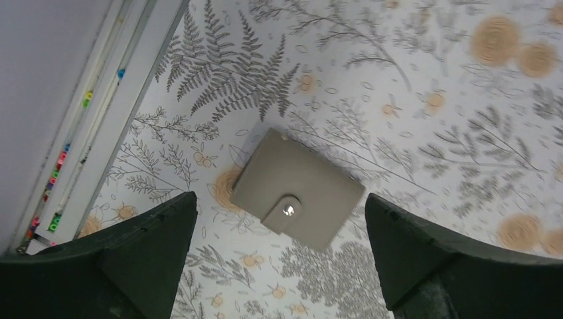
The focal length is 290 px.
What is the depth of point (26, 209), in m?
0.30
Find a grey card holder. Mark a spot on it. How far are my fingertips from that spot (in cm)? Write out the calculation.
Where the fingertips would meet: pixel (278, 198), depth ~ 14.9 cm
Grey card holder: pixel (294, 189), depth ~ 26.4 cm
Ahead = object depth - fingertip depth = 26.4 - 14.9 = 11.5 cm
Right of the fingertips ~ 1.3 cm
Down from the fingertips ~ 0.6 cm
Distance = sqrt(ahead**2 + right**2 + down**2) = sqrt(11.5**2 + 1.3**2 + 0.6**2) = 11.6 cm
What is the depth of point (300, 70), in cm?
25.4
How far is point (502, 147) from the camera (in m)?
0.26
